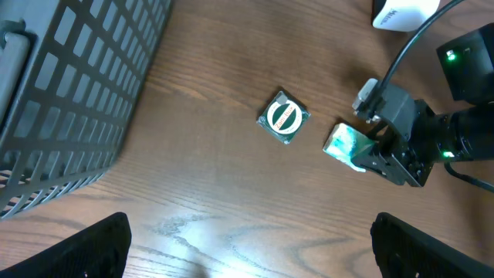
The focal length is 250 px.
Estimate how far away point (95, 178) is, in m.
0.34
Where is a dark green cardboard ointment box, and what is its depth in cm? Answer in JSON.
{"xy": [282, 120], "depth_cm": 40.4}
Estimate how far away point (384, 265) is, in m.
0.09
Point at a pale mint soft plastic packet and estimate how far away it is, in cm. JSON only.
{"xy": [347, 142], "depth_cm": 40.5}
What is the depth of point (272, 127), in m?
0.40
